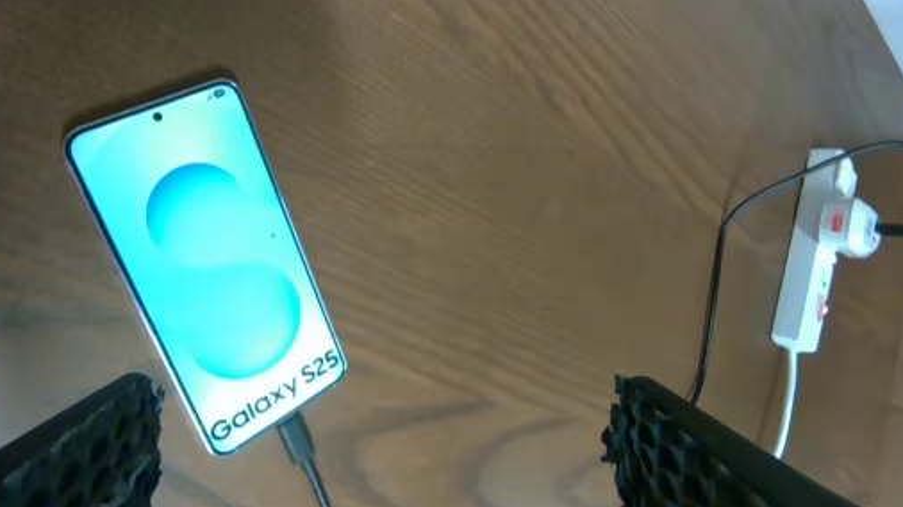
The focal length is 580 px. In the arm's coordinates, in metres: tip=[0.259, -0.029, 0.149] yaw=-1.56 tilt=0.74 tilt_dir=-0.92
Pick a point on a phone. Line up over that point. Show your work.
Phone: at (166, 159)
Spot straight below the gripper: (140, 278)
Error right in the picture ≈ 0.009 m
Error up in the picture ≈ 0.045 m
Picture right, in the arm's axes = (cos(yaw), sin(yaw)) = (cos(-1.56), sin(-1.56)) = (0.011, -1.000)
Picture up, in the arm's axes = (-sin(yaw), cos(yaw)) = (1.000, 0.011)
Move = error right × picture right + error up × picture up = 0.009 × (0.011, -1.000) + 0.045 × (1.000, 0.011) = (0.045, -0.009) m
Goal = tip + move = (0.259, -0.029) + (0.045, -0.009) = (0.304, -0.038) m
Length of the move = √(0.045² + (-0.009)²) = 0.046 m
Lined up before the move (within 0.02 m)? 0.046 ≥ 0.02, so no
